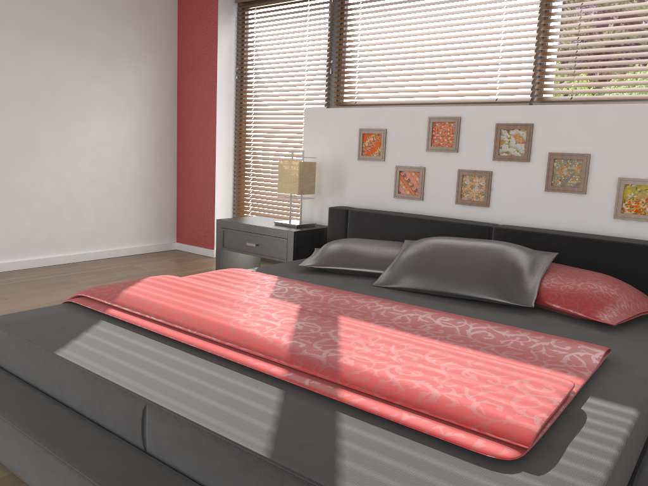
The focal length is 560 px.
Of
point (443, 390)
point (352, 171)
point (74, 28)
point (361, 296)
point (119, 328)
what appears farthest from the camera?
point (74, 28)

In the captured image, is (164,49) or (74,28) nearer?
(74,28)

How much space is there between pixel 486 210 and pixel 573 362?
5.30 feet

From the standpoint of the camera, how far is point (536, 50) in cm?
320

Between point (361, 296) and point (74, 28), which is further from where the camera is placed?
point (74, 28)

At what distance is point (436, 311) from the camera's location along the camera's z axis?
6.71 ft

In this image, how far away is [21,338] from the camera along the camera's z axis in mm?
1690

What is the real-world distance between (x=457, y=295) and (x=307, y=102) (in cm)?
239

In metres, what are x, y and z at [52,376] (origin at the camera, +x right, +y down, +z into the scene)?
(-0.76, 0.38, 1.57)

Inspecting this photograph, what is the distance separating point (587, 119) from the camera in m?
2.78

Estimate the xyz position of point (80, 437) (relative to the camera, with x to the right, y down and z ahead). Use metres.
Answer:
(-0.59, 0.48, 1.37)

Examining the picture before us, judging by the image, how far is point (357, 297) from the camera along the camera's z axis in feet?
7.21

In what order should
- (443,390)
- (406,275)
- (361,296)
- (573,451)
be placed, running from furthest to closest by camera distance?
(406,275)
(361,296)
(443,390)
(573,451)

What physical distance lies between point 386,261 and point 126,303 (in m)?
1.27

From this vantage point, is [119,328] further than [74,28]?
No

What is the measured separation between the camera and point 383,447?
1.15 metres

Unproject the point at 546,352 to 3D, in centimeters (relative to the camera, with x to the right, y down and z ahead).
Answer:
(67, 33, 169)

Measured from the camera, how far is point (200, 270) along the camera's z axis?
4.18 meters

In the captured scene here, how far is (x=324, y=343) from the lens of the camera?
1613mm

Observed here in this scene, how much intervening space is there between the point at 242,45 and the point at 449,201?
2361 mm

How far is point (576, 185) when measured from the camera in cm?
284

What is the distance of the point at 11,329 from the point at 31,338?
0.12 meters

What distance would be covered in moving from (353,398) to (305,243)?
2.25 meters
